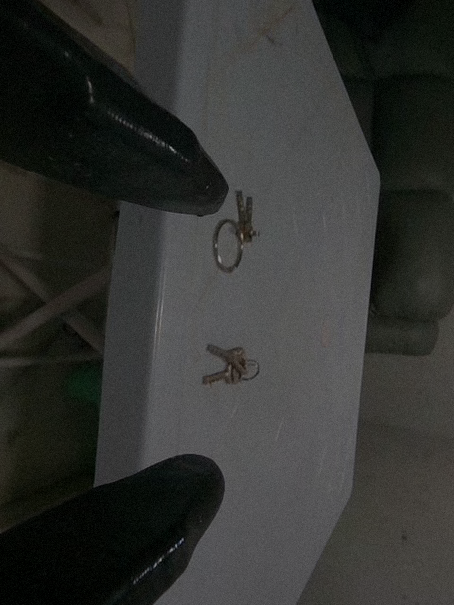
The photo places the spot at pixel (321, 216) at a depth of 52.7cm.
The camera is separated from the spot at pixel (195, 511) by 7.9cm.
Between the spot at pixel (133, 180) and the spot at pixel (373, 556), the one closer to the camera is the spot at pixel (133, 180).
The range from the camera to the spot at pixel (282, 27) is 37.1cm.
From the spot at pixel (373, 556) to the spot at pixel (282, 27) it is 100.7cm.
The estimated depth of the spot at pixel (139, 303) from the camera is 23.8cm.
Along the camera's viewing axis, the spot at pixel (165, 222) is 23.8cm out.
